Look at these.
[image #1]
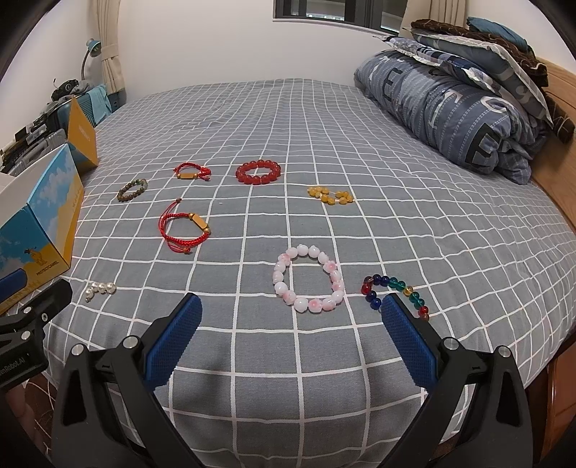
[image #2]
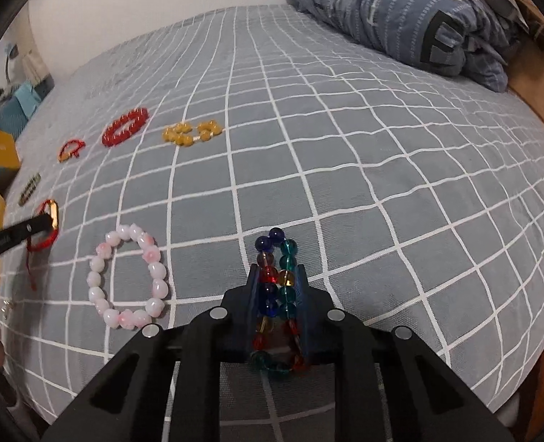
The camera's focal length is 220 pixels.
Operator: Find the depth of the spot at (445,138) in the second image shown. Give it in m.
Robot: 0.165 m
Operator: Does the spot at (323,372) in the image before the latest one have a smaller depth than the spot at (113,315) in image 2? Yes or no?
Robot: no
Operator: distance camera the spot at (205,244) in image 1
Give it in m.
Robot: 0.232 m
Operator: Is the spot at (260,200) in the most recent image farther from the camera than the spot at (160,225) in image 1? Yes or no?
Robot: no
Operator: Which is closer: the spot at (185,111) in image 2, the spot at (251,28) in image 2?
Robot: the spot at (185,111) in image 2
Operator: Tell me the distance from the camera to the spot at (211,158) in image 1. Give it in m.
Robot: 0.399 m
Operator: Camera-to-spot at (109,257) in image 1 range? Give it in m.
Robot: 0.207 m
